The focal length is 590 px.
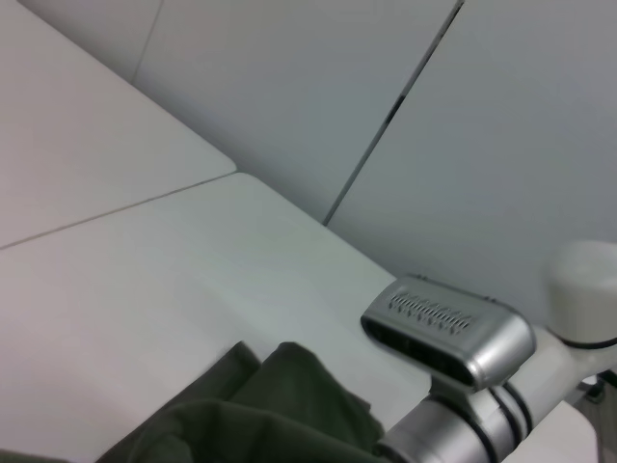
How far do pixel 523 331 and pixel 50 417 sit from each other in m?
0.301

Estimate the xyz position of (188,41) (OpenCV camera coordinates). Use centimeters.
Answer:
(-17.2, -29.3, 89.3)

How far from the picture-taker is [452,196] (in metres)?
0.803

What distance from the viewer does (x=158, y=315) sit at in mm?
519

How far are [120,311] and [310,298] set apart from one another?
0.764ft

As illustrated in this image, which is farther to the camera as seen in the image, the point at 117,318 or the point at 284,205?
the point at 284,205

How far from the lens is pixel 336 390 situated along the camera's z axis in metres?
0.528

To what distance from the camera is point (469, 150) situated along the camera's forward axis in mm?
779

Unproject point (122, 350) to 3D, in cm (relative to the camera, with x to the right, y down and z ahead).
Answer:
(-14.2, 9.1, 46.7)

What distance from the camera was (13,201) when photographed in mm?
556

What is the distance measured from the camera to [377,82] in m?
0.800

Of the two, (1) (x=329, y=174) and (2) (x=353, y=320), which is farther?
(1) (x=329, y=174)

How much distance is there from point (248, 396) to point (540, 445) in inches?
14.13

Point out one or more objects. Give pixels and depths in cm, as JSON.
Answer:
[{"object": "grey wall", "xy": [483, 116], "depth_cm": 76.0}]

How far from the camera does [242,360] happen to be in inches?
20.44

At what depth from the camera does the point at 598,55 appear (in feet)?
2.278

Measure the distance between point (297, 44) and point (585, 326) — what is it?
58.9cm

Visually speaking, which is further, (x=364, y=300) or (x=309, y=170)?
(x=309, y=170)
